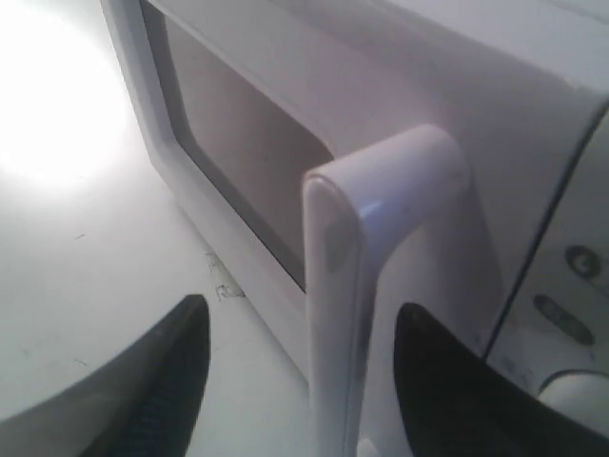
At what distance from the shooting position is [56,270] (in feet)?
1.190

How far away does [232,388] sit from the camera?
293 mm

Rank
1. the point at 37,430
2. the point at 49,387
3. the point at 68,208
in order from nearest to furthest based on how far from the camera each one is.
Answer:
1. the point at 37,430
2. the point at 49,387
3. the point at 68,208

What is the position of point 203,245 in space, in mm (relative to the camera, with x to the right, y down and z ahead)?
(-81, 30, 378)

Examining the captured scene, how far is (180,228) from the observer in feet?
1.292

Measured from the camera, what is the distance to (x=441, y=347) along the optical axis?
93mm

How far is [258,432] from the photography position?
273mm

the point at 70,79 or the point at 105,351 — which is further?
the point at 70,79

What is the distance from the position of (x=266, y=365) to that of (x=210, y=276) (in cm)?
8.5

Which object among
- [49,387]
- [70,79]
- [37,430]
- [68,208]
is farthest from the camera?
[70,79]

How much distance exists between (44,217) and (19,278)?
6.5cm

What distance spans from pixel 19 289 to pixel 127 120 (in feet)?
0.743

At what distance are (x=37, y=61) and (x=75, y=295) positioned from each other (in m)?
0.413

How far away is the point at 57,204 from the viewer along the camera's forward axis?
417 millimetres

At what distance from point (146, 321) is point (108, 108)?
0.980 feet

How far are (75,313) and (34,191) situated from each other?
15.3cm

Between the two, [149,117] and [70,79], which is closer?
[149,117]

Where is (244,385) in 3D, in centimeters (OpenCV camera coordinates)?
(-3.7, 11.1, 29.4)

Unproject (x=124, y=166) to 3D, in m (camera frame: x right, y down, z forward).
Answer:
(-0.172, -0.040, 0.454)

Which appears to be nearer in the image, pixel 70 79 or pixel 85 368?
pixel 85 368

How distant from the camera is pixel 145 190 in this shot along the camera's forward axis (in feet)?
1.405

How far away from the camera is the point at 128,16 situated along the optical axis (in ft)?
1.013

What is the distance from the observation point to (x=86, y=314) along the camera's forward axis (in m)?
0.334
